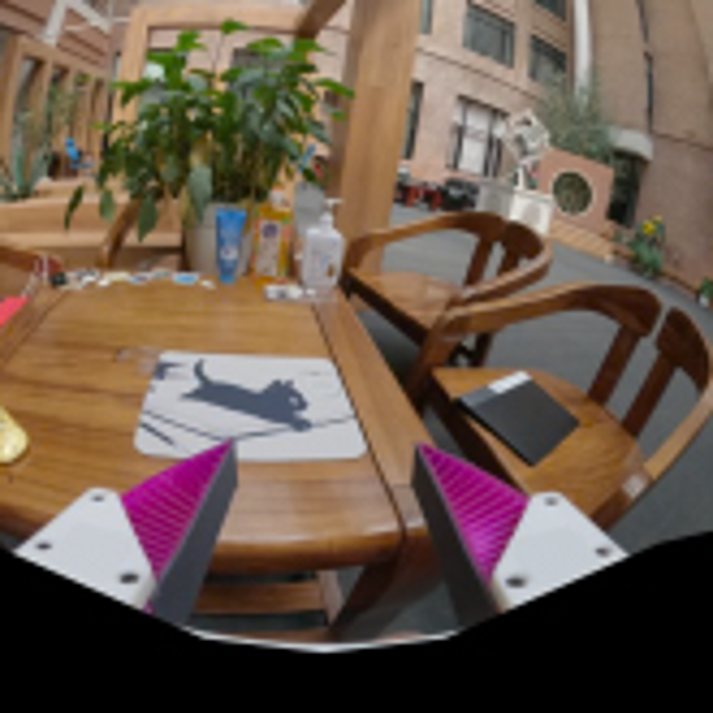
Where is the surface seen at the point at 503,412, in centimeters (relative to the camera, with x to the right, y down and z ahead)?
(32.2, 12.9, 78.1)

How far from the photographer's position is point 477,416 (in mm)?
760

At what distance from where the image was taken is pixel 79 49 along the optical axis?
3.400 meters

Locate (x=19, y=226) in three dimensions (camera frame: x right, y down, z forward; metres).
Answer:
(-2.138, -0.749, 1.554)

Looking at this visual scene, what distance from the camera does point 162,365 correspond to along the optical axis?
1.538 feet

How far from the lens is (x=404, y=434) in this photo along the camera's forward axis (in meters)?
0.447

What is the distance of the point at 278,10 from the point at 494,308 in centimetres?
489.0

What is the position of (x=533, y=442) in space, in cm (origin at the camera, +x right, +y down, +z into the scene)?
(36.7, 18.7, 70.9)

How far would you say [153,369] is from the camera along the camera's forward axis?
1.500ft

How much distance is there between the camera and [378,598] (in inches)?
15.48

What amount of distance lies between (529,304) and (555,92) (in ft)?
25.779

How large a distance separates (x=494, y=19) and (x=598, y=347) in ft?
22.585

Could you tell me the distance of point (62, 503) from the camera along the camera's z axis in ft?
0.811

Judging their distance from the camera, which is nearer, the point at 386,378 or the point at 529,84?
the point at 386,378

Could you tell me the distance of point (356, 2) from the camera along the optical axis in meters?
1.363

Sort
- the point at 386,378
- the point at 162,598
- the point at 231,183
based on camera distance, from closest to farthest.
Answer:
the point at 162,598 < the point at 386,378 < the point at 231,183

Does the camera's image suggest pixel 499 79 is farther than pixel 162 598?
Yes

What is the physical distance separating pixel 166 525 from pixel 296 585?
0.789 meters

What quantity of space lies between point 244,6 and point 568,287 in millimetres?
4988

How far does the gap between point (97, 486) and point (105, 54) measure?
816.4cm

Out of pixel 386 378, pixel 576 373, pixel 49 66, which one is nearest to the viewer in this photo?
pixel 386 378

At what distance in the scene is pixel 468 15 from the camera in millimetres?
4611

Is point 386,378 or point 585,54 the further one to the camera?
point 585,54
